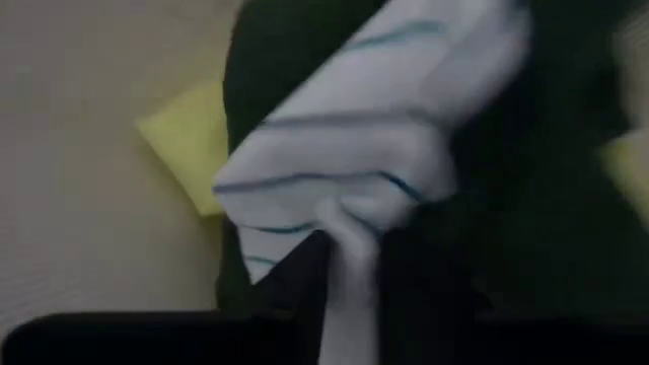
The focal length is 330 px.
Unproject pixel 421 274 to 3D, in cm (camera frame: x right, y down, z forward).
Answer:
(2.2, 2.1, 7.5)

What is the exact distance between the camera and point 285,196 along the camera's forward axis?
4.43 inches

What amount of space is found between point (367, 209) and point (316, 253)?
0.026 m

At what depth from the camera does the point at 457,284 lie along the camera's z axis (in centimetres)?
6.7

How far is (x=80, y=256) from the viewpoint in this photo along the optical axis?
0.143 meters

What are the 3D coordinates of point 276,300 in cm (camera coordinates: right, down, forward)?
(-0.9, 2.1, 6.0)

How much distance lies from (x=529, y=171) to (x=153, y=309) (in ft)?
0.558

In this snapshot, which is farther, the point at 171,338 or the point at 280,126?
the point at 280,126

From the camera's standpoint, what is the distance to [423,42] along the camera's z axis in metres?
0.088

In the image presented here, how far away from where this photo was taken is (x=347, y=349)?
0.101 meters

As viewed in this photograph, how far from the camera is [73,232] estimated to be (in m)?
0.147

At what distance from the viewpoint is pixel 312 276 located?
0.237 ft

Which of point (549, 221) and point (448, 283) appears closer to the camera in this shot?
point (448, 283)

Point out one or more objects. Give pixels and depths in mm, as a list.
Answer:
- yellow cloth (188, 147): 189 mm
- forest green garment (508, 203): 106 mm

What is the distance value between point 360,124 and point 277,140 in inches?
1.06

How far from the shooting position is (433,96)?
93 mm

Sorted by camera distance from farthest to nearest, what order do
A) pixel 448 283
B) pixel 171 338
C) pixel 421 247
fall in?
1. pixel 421 247
2. pixel 448 283
3. pixel 171 338

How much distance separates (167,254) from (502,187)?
0.165 m
